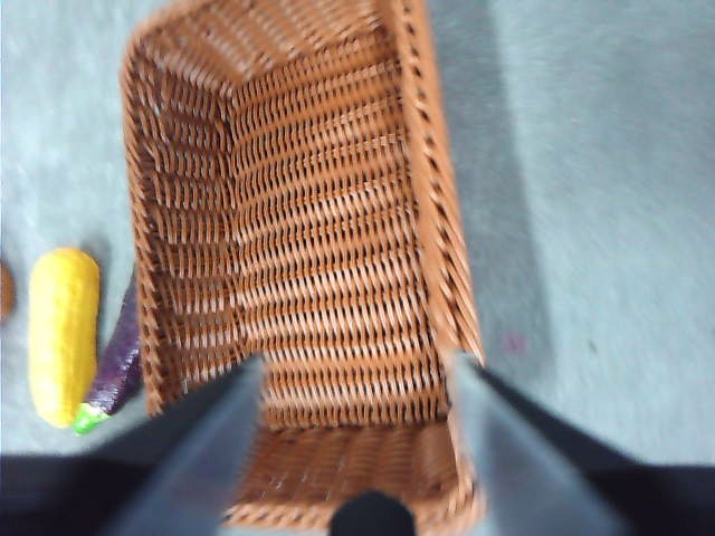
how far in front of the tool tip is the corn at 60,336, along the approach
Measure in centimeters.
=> It's 22.1 centimeters.
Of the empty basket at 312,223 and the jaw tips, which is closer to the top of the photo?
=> The empty basket at 312,223 is nearer the top of the photo than the jaw tips.
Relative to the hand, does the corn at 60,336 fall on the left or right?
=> I'd say left.
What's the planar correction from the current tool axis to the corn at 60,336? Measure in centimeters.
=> You'd move 22.3 centimeters to the left and 10.9 centimeters down.
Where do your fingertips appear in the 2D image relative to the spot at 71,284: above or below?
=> The fingertips appear below the spot at 71,284 in the 2D image.
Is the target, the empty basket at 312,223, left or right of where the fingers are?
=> The empty basket at 312,223? left.
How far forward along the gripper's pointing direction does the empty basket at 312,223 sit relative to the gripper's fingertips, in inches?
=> The empty basket at 312,223: 7.4 inches.
